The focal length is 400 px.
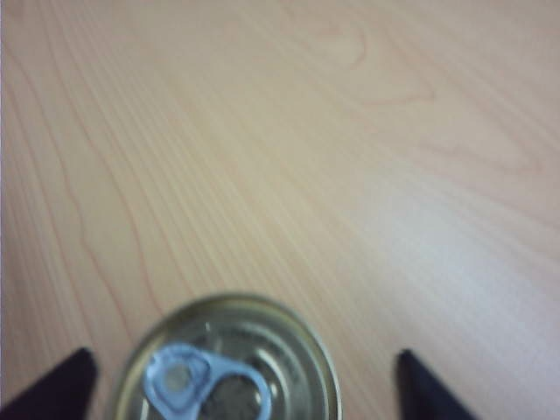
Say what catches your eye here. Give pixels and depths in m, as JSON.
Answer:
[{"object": "silver pull-tab lid", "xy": [232, 368], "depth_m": 0.134}]

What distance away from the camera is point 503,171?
214 mm

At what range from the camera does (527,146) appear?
222 mm

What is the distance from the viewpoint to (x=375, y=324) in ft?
0.578

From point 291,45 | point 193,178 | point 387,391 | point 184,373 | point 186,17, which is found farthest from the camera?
point 186,17

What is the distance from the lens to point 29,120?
10.85 inches

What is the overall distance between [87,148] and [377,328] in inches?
8.12

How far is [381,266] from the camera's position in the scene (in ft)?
0.627

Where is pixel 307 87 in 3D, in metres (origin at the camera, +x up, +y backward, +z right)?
(0.081, -0.267, 0.015)

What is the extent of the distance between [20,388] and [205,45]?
24.8 cm

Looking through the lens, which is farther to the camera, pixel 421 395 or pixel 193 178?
pixel 193 178

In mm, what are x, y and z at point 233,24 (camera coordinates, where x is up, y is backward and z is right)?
(146, -317, -41)

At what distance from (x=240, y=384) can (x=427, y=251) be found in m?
0.110

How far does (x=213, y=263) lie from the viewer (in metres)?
0.200

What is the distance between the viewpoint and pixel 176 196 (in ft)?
0.744

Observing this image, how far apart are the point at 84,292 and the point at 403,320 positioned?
15.3 cm

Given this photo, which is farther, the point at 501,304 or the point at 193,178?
the point at 193,178

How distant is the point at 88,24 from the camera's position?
1.114ft
